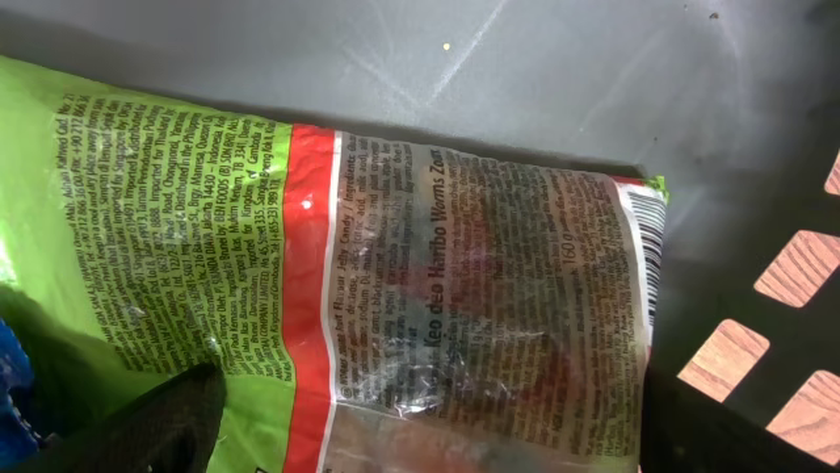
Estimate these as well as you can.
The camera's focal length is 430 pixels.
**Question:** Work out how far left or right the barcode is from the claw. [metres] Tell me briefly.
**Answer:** 0.05 metres right.

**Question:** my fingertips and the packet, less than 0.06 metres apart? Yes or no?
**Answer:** yes

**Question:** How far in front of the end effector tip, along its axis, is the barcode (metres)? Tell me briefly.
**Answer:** Approximately 0.02 metres.

